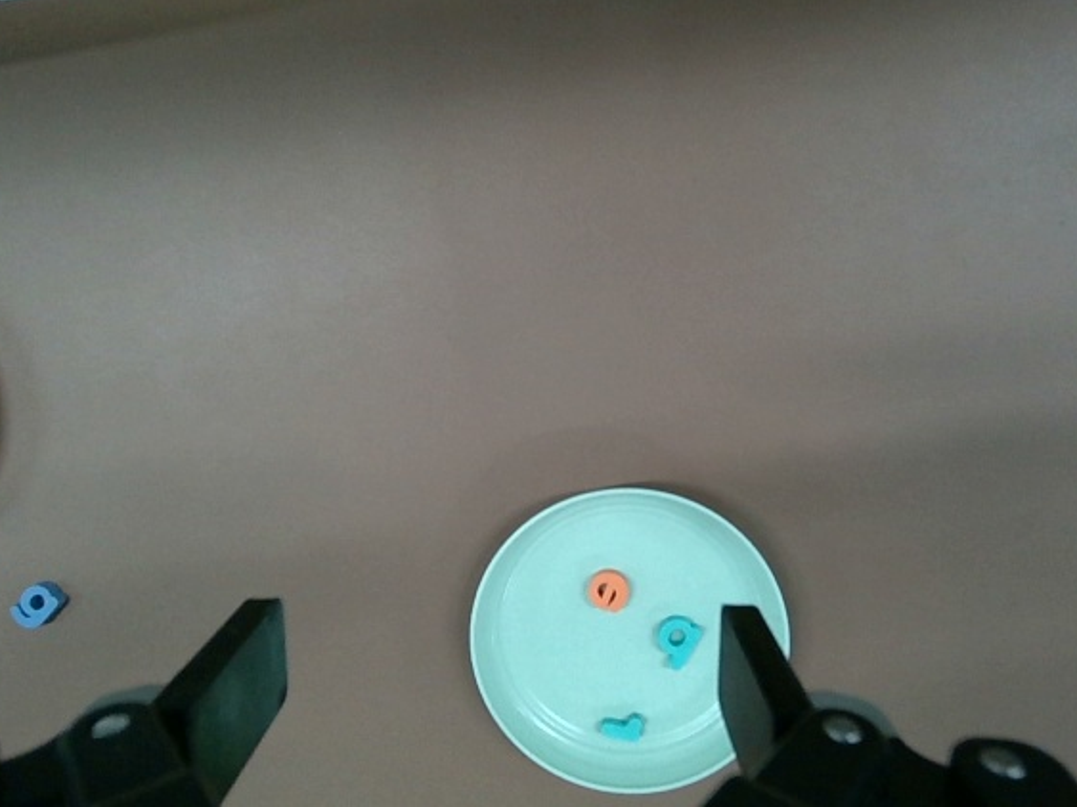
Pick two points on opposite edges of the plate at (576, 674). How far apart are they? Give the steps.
Real size: about 19.7 cm
Edges: (553, 771), (694, 504)
Apparent size = sqrt((694 - 553)^2 + (771 - 504)^2) = 302 px
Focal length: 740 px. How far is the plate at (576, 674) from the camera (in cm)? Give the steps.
Depth = focal length * real size / apparent size = 740 * 19.7 / 302 = 48.3 cm
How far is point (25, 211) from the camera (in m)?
0.49
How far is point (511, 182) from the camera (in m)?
0.47
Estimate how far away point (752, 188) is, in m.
0.46
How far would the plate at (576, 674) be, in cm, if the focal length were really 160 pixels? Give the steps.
Depth = focal length * real size / apparent size = 160 * 19.7 / 302 = 10.4 cm
